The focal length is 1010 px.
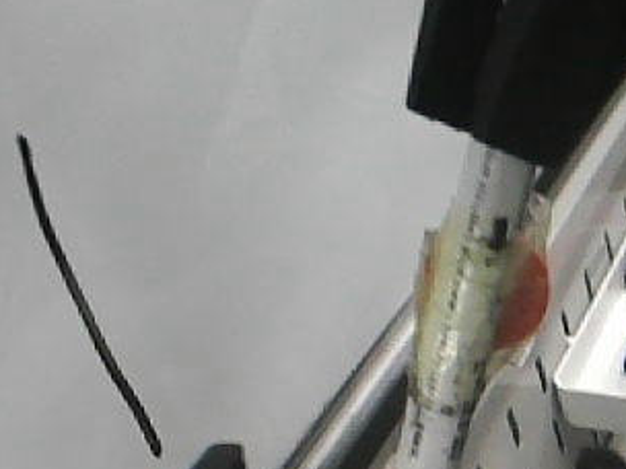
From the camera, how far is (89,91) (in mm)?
267

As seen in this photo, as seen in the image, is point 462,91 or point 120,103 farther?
point 120,103

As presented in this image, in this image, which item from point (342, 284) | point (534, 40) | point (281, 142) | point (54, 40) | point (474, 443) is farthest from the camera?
point (474, 443)

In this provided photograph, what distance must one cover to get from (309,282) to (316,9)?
0.09m

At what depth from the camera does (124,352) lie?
10.83 inches

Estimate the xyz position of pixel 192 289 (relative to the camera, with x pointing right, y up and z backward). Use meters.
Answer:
(-0.034, -0.016, -0.296)

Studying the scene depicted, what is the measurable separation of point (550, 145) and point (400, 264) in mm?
196

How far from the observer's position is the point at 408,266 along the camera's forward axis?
0.39 m

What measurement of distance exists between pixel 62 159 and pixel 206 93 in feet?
0.19

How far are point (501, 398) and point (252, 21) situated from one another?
236 mm

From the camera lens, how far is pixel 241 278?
0.31m

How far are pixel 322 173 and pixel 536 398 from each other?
220mm

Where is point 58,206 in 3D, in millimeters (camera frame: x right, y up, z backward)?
(-62, 7, -259)

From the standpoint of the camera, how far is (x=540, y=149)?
0.628 ft

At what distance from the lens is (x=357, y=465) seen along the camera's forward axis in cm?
36.5

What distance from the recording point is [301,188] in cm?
33.6

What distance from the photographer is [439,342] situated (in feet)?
0.68

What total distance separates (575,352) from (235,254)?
28.9cm

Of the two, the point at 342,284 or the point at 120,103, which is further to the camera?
the point at 342,284

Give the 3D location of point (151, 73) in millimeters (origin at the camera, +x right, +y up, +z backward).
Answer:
(-44, 44, -284)

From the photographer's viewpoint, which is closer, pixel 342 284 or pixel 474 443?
pixel 342 284

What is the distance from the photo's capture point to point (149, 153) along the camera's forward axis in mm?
283

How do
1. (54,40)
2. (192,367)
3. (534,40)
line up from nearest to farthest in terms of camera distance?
(534,40) < (54,40) < (192,367)
